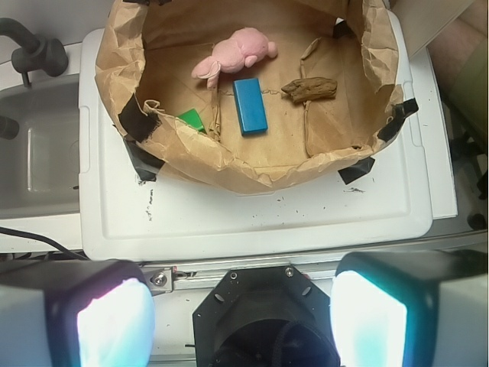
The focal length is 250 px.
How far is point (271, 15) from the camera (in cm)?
28.9
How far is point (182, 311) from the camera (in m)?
0.294
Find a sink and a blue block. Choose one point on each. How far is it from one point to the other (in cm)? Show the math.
Sink: at (38, 154), depth: about 34.5 cm
Blue block: at (250, 105), depth: about 28.6 cm
Gap across the image: about 30.2 cm
Depth gap = 34.5 - 28.6 = 5.9 cm
Distance = sqrt(gap across the image^2 + depth gap^2) = sqrt(30.2^2 + 5.9^2) = 30.8 cm
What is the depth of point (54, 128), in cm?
34.4
